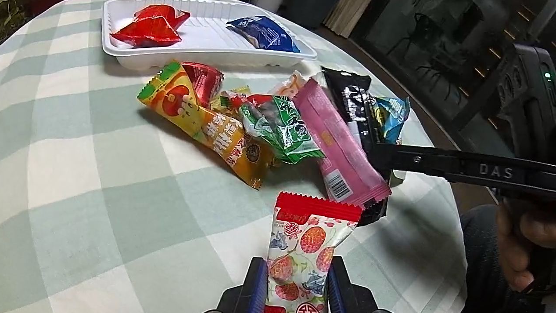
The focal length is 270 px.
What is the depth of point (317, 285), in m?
0.109
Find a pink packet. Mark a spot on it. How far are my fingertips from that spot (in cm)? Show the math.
Where the fingertips would meet: pixel (296, 267), depth ≈ 13.1 cm
Pink packet: pixel (335, 143), depth ≈ 20.7 cm
Forward = object depth - fingertip depth = 20.7 - 13.1 = 7.6 cm
Right of the fingertips ≈ 3.1 cm
Down from the fingertips ≈ -7.6 cm
Total distance = √(forward² + right² + down²) = √(7.6² + 3.1² + (-7.6)²) = 11.2 cm
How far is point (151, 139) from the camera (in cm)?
19.3
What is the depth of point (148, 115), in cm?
20.5
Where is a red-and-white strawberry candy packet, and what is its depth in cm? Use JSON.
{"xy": [305, 240], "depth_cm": 11.7}
